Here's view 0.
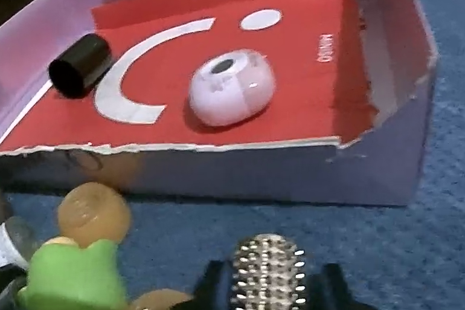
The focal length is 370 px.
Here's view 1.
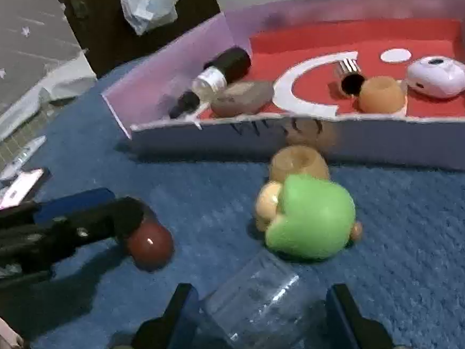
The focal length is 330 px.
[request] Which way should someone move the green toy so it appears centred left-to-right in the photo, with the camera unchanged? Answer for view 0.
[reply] Right
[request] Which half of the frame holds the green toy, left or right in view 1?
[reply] Right
